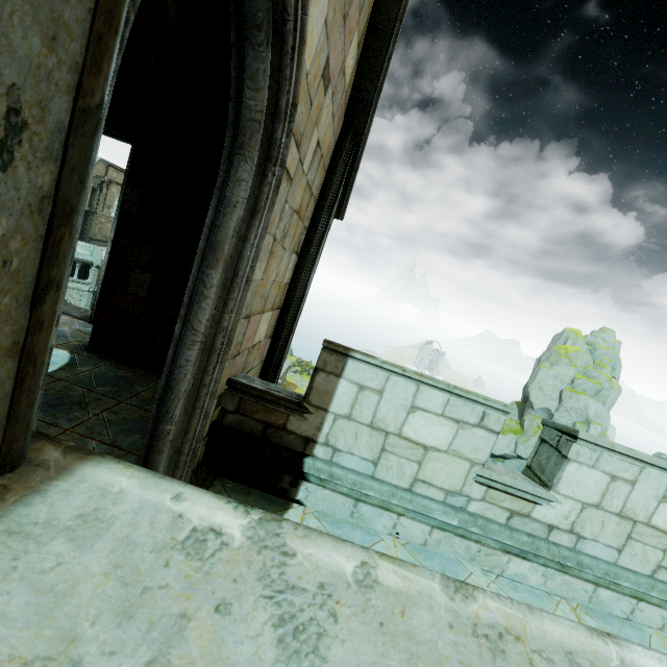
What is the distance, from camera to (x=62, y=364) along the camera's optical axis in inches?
204

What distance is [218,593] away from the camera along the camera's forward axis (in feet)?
2.24

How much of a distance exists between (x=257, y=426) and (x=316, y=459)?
770mm

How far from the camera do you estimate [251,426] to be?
12.7ft

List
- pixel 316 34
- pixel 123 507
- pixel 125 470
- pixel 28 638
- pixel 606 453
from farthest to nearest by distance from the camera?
1. pixel 606 453
2. pixel 316 34
3. pixel 125 470
4. pixel 123 507
5. pixel 28 638

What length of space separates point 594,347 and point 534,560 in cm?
5277

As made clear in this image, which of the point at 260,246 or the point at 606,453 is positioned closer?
the point at 260,246

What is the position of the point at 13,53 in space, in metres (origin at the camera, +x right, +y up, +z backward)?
(-0.49, 0.43, -0.51)

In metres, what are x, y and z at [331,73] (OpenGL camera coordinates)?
(-0.02, 2.81, -3.60)

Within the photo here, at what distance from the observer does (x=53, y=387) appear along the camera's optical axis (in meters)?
4.54

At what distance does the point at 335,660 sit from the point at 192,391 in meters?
2.76

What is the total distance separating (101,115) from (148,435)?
3.10 metres

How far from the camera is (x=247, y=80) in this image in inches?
92.9

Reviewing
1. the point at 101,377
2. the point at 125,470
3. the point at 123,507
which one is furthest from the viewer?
the point at 101,377

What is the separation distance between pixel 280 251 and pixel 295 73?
1.98 meters

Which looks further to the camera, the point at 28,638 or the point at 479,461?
the point at 479,461

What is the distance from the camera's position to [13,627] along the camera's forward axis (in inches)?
21.4

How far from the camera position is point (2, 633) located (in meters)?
0.54

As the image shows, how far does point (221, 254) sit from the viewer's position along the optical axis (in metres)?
2.78

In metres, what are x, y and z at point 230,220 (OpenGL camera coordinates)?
(-0.84, 0.93, -2.73)

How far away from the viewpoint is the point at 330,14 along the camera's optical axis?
290 cm

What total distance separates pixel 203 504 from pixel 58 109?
89 centimetres

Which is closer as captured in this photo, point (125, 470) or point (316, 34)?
point (125, 470)
